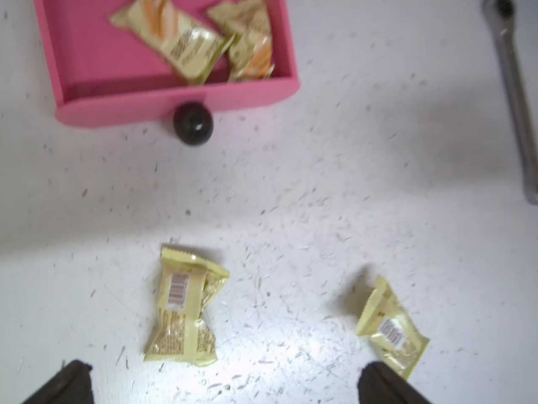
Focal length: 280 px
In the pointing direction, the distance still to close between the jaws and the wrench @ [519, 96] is 11 inches.
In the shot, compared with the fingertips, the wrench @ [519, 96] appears higher.
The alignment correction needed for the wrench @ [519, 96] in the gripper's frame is 13 inches right and 2 inches up.
